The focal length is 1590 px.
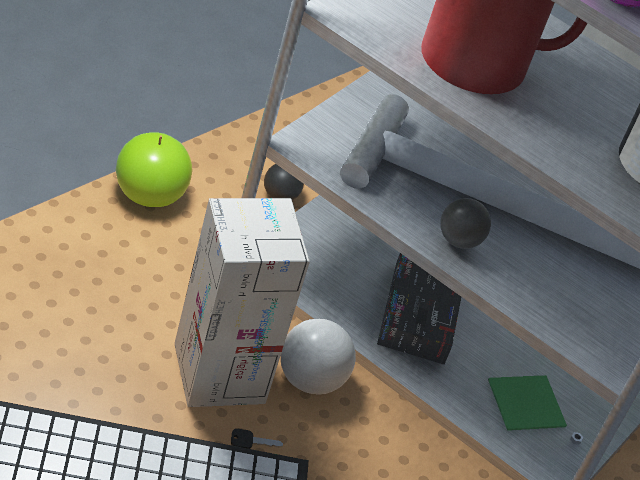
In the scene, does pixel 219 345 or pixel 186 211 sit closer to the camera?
pixel 219 345

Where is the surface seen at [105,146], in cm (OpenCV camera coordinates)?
(-36.4, -15.9, 269.8)

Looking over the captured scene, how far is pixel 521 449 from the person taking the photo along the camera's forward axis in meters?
1.41

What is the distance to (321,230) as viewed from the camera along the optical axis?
154.9 cm

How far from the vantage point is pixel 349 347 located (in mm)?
1389

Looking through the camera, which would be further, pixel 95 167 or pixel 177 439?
pixel 95 167

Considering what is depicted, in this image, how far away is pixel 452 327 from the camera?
1.46 m

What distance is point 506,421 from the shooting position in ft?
4.67

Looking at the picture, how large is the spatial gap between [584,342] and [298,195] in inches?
14.94

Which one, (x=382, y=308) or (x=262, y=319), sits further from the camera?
(x=382, y=308)

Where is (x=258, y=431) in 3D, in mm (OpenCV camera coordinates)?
(-53, 165, 1375)

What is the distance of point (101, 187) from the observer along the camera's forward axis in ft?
5.06

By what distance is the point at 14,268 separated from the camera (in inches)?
56.87

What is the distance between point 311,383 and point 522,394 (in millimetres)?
205

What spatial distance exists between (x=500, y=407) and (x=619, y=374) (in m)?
0.17

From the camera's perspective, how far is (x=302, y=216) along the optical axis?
1.56 meters

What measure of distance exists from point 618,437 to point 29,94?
1575 mm
